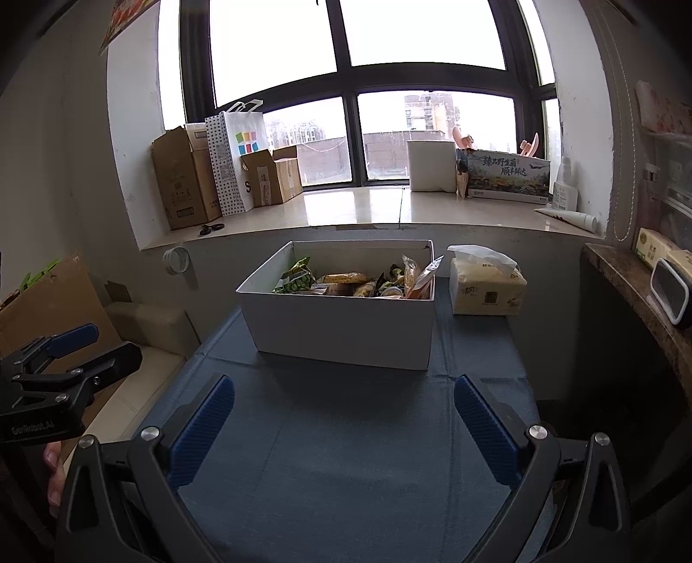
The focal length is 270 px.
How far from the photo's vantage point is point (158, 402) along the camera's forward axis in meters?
0.347

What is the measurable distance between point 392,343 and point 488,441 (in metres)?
0.277

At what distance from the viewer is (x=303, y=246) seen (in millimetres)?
540

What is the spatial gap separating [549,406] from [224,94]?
6.369 ft

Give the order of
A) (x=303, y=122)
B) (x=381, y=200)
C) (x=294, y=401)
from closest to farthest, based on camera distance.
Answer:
(x=294, y=401) → (x=381, y=200) → (x=303, y=122)

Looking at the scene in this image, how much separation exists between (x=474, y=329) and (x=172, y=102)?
142.9 cm

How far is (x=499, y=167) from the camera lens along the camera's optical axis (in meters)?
0.642

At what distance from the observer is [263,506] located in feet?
0.709

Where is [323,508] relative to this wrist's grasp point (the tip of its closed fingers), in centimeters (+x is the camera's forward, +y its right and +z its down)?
(8.4, -1.9, 18.0)

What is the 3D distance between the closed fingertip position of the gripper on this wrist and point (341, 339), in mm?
242

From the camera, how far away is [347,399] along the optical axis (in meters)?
0.341

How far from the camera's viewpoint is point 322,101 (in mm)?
882

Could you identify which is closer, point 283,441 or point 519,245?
point 283,441

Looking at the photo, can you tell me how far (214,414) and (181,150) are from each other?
0.997 meters

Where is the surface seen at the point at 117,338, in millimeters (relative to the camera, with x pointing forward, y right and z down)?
(707, -810, 140)

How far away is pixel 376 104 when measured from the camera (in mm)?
852

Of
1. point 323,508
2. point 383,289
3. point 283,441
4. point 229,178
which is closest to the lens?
point 323,508

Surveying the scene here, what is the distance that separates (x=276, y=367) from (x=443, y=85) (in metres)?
1.091

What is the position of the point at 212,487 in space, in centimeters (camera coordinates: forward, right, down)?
(23.2, -15.4, 22.4)

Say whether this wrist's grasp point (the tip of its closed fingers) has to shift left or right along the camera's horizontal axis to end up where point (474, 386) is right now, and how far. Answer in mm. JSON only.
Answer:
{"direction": "right", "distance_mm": 52}

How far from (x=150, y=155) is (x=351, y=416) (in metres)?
1.129

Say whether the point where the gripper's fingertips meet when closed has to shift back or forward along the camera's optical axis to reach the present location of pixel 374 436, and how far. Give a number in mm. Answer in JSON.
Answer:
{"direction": "forward", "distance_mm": 157}

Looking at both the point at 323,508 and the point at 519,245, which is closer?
the point at 323,508

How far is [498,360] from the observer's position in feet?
1.139

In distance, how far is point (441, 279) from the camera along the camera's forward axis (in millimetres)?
574

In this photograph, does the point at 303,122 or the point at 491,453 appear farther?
the point at 303,122

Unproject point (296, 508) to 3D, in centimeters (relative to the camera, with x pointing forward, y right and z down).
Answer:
(21.5, -4.6, 22.0)
